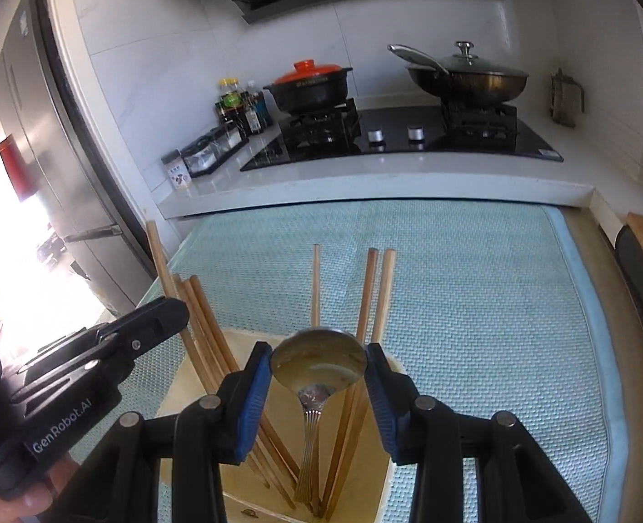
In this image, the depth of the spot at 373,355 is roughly 10.2 cm.
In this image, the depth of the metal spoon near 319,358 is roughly 10.6 cm.
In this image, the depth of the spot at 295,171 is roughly 56.3 cm.
